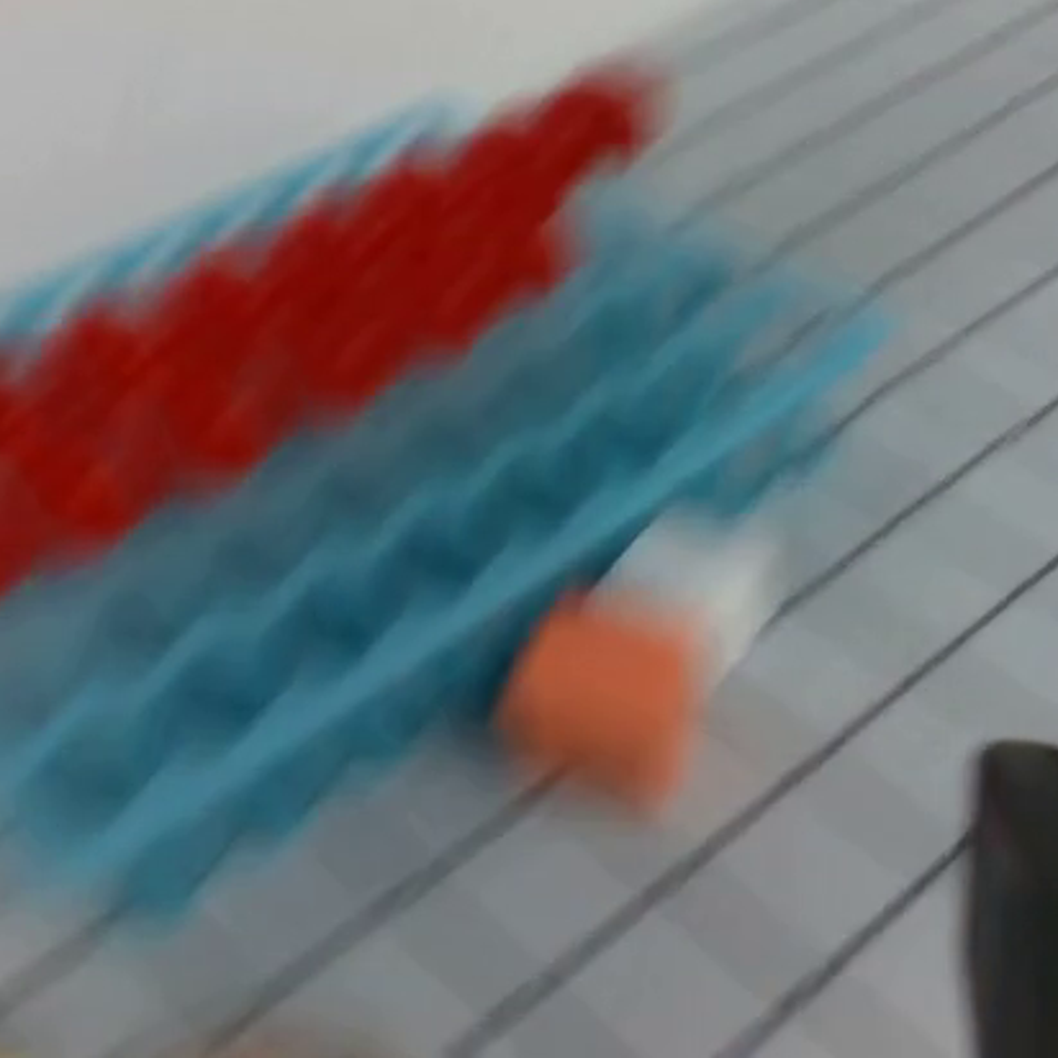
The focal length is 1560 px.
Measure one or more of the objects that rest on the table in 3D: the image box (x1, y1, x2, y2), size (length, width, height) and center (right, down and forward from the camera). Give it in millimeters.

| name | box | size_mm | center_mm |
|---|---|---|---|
| orange block | [496, 593, 704, 811] | [46, 42, 38] | [22, 46, 390] |
| white block | [598, 514, 781, 683] | [64, 34, 30] | [54, 12, 430] |

